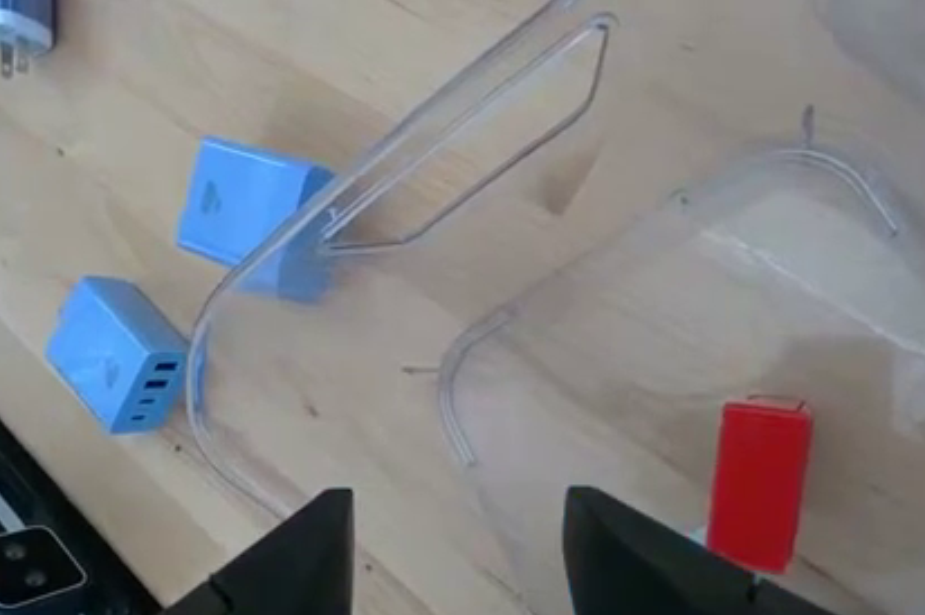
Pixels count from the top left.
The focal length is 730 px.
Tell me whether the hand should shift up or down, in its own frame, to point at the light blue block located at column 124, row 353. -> down
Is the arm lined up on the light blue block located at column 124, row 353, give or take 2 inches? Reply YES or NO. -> NO
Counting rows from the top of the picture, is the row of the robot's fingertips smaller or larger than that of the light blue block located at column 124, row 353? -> larger
